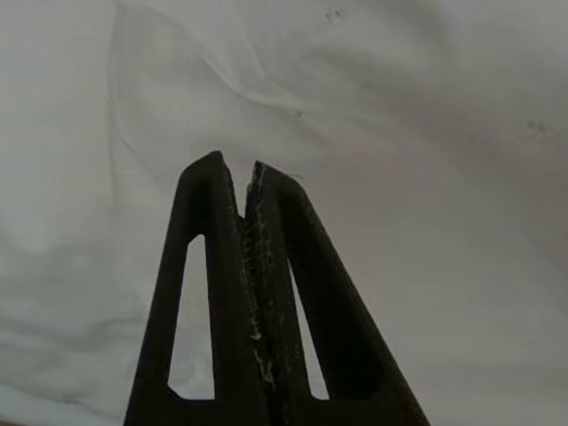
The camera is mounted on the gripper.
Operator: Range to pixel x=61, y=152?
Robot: 31.6 centimetres
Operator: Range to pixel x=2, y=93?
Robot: 31.6 centimetres
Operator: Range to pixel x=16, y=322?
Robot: 35.1 centimetres
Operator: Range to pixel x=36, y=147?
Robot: 31.7 centimetres
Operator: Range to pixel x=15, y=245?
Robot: 32.7 centimetres
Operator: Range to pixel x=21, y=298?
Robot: 34.1 centimetres
